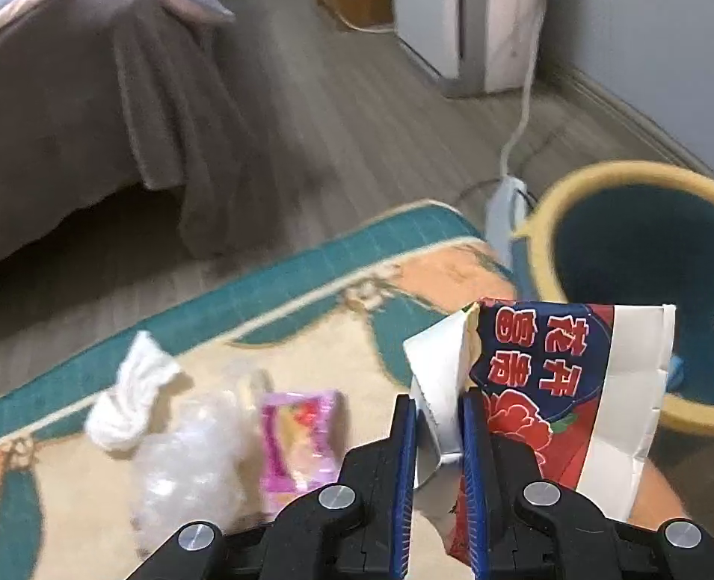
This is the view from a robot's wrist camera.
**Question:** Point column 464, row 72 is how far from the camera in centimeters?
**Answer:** 93.3 cm

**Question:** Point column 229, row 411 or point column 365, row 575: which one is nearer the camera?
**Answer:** point column 365, row 575

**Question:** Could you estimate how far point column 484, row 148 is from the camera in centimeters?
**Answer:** 83.8 cm

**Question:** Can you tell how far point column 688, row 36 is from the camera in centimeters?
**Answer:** 54.1 cm

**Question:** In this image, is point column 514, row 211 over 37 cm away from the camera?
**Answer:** yes

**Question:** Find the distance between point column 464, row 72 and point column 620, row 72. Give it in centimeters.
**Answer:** 34.7 cm

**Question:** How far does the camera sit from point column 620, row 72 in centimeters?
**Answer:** 74.7 cm

